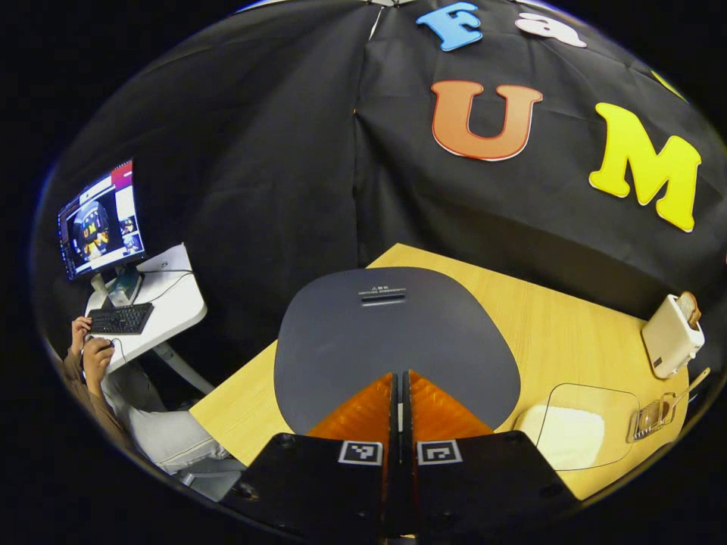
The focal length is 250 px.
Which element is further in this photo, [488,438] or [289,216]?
[289,216]

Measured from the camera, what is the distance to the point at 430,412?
98 millimetres

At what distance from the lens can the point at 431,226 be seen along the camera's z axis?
691mm

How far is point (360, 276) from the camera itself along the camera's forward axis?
0.926 ft

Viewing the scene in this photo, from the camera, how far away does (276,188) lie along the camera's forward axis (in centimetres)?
73.6

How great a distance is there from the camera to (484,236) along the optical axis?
58.9 centimetres

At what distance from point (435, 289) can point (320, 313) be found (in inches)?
4.78

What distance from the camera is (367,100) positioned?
0.597m

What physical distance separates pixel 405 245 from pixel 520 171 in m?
0.446

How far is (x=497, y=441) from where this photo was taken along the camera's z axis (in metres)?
0.058

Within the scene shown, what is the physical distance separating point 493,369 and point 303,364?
5.78 inches

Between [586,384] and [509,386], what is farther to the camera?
[586,384]

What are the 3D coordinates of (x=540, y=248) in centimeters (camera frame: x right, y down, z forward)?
(44.9, -7.3, 49.1)

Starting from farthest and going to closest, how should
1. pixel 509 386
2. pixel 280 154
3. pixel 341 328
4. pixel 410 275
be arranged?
pixel 280 154 → pixel 410 275 → pixel 341 328 → pixel 509 386

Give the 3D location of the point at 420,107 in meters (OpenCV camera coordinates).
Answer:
(0.137, -0.545, 0.524)

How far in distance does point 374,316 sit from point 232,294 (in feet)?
2.911

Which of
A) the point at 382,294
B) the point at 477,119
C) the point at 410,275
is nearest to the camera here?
the point at 382,294

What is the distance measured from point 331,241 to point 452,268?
47.4cm

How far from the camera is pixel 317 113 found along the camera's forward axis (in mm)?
621

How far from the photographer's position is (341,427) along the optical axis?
3.52 inches

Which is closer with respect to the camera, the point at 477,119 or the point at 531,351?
the point at 531,351

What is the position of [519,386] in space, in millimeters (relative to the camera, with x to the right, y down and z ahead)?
(112, 98, 131)

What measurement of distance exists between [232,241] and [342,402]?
2.730ft
